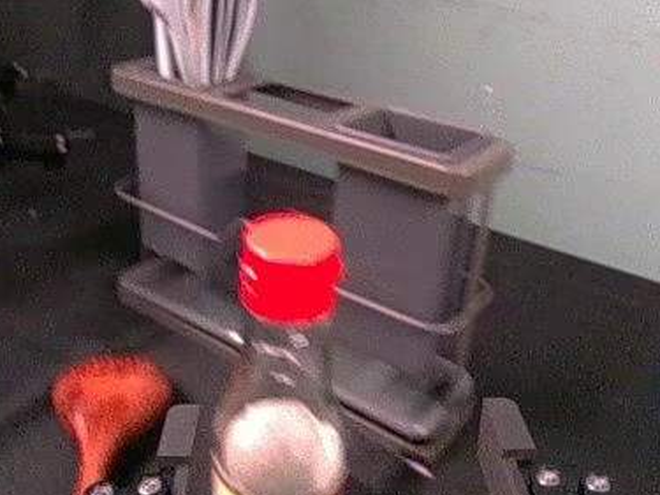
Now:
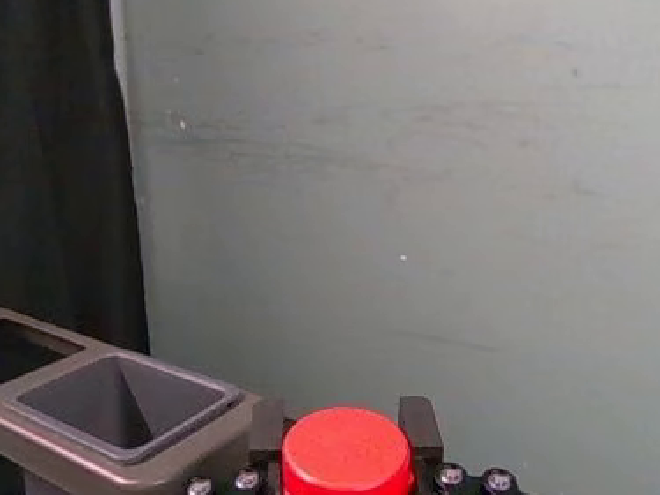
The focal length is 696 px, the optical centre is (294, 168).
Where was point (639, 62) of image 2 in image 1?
out of view
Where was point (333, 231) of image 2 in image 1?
[426, 61]
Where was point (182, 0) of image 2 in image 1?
out of view
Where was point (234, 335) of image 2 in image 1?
hidden
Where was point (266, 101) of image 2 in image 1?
out of view
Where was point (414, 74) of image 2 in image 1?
out of view
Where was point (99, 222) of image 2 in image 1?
hidden
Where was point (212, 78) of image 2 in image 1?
out of view
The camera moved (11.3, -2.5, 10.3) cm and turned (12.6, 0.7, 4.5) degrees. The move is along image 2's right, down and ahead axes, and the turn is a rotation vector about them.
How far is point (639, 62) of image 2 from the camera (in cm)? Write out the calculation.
Match in image 1: out of view, so can't triangulate
Estimated depth ≈ 61.6 cm
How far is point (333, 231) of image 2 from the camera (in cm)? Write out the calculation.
Match in image 1: (426, 61)
Lens distortion: small
Corrected for the turn = (426, 61) rotated by (-12.6, -0.7, -4.5) degrees = (413, 205)
Disparity in x = 413 - 333 = 80 px
Pixels from centre = 413 - 294 = 119 px
Depth = (focal length × move right - pixels from centre × move ahead) / disparity = (696 × 11.3 - 119 × 10.3) / 80 = (7864.8 - 1225.7) / 80 = 6639.1 / 80 = 83.0 cm
